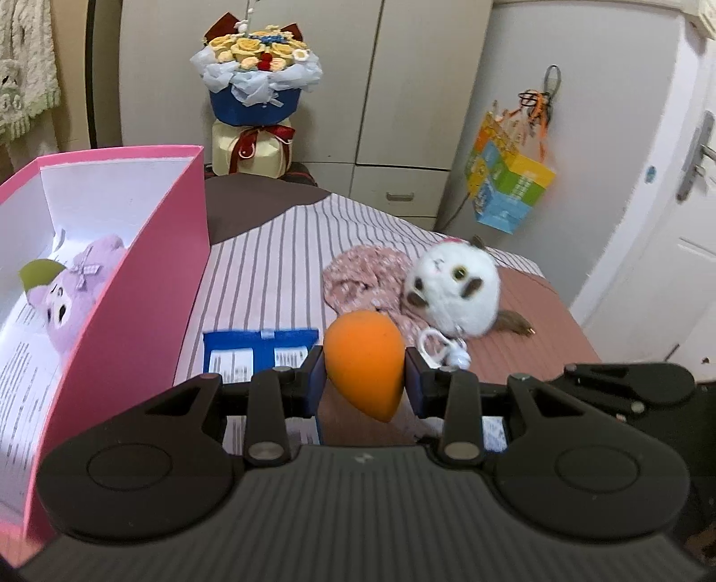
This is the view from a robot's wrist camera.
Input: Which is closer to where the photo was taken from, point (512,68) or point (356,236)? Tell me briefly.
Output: That would be point (356,236).
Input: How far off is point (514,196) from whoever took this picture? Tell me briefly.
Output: Approximately 662 mm.
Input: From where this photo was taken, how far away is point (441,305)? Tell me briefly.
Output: I'd estimate 239 mm.
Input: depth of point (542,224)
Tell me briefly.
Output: Maybe 683 mm.
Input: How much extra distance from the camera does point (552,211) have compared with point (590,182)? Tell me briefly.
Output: Around 111 mm, I think.
